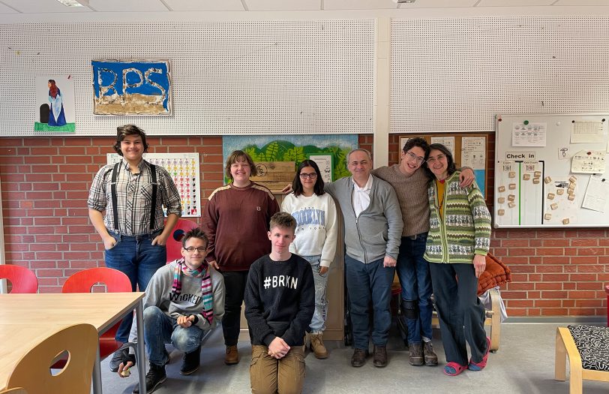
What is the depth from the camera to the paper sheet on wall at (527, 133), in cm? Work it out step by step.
Opposite edges: (511, 133), (546, 133)
Physical size across the view ≈ 30.9 cm
Size in pixels = 546 − 511 = 35 px
Focal length ≈ 390 px
Distance from the camera = focal length × physical size / size in pixels = 390 × 30.9 / 35 = 344.3 cm
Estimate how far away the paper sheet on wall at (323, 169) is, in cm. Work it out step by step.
Opposite edges: (324, 154), (324, 182)
Physical size across the view ≈ 25.2 cm
Size in pixels = 182 − 154 = 28 px
Distance from the camera = focal length × physical size / size in pixels = 390 × 25.2 / 28 = 351.0 cm
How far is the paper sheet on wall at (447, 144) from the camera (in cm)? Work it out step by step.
Opposite edges: (431, 143), (454, 143)
Physical size across the view ≈ 21.7 cm
Size in pixels = 454 − 431 = 23 px
Distance from the camera = focal length × physical size / size in pixels = 390 × 21.7 / 23 = 368.0 cm
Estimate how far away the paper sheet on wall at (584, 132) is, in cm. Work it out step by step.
Opposite edges: (570, 132), (603, 132)
Physical size across the view ≈ 29.3 cm
Size in pixels = 603 − 570 = 33 px
Distance from the camera = focal length × physical size / size in pixels = 390 × 29.3 / 33 = 346.3 cm
